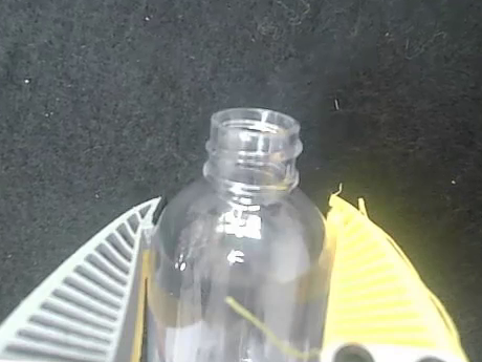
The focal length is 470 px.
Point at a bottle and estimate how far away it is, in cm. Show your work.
Position in the image: (241, 257)
Edge pixels: (150, 256), (330, 256)
Span in pixels = 330 - 150 = 180 px
Real span ≈ 4.1 cm
Distance = focal length · real span / span in pixels = 470 · 4.1 / 180 = 10.7 cm
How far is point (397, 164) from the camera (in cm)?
14.8
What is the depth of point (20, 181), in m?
0.166
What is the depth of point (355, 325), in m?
0.090
